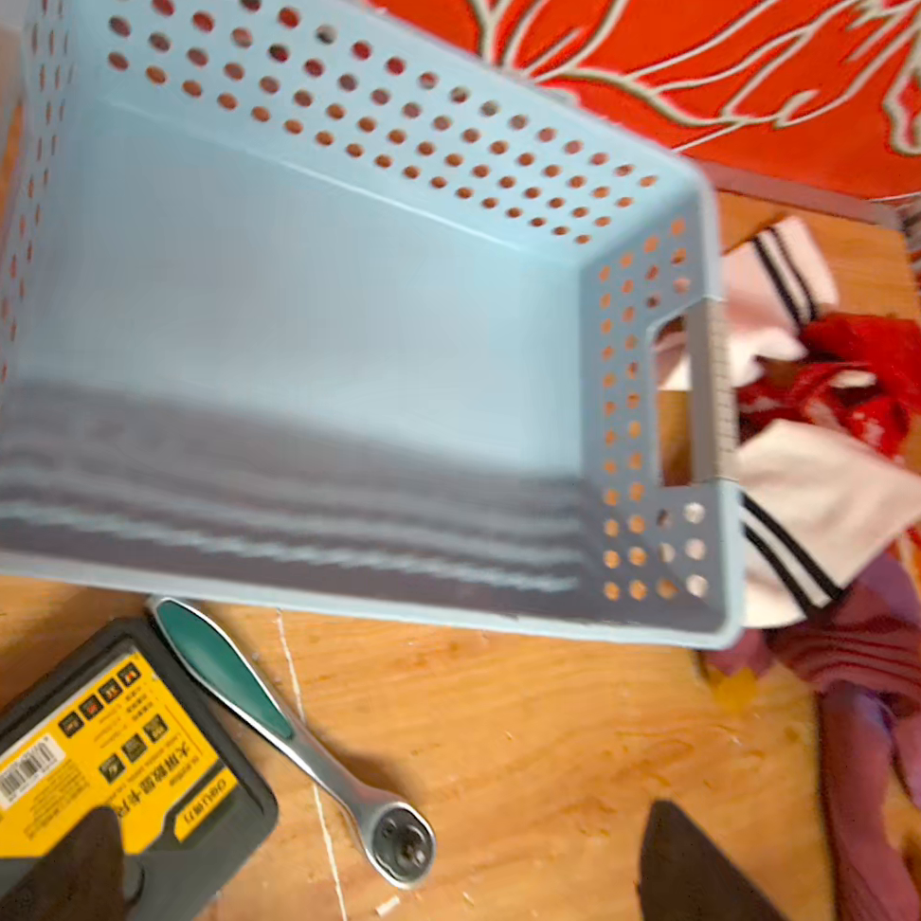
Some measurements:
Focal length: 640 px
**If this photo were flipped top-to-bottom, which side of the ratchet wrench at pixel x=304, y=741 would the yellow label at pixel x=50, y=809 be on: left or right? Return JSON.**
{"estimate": "left"}

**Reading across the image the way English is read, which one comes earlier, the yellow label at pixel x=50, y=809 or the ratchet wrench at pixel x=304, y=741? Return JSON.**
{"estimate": "the yellow label"}

